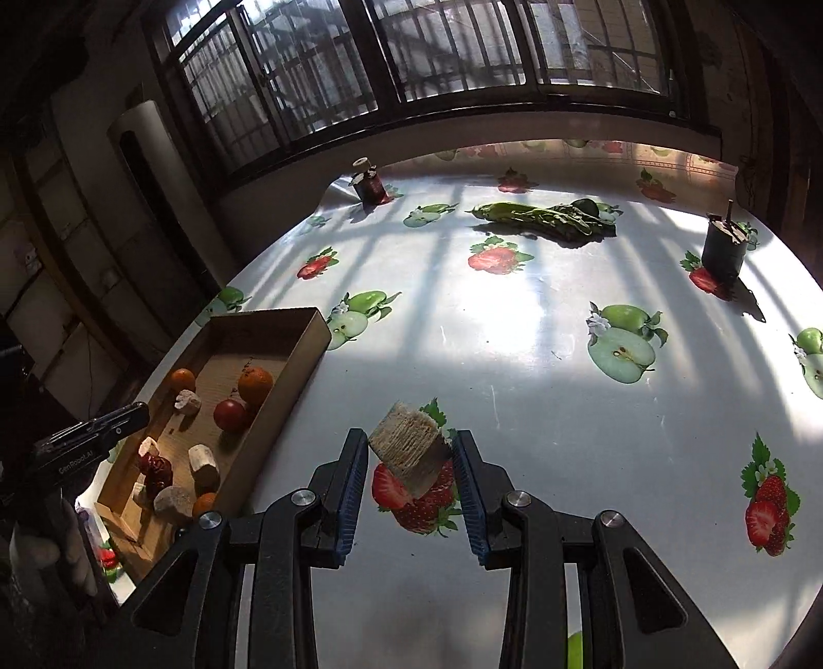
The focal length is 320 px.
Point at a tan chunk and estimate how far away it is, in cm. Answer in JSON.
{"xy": [407, 440], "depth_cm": 11.2}
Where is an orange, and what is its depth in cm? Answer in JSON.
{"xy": [255, 382], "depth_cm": 25.8}
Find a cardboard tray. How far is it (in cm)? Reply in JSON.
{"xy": [272, 342], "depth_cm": 33.3}
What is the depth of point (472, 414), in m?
0.210
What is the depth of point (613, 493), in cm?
14.3
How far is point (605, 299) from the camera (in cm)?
24.5
